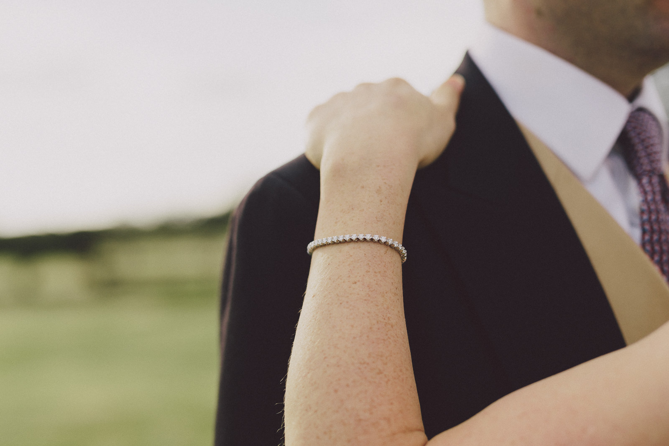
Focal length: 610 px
how long is the tie knot seen at (643,143)
[centimeters] Number only.
4.8

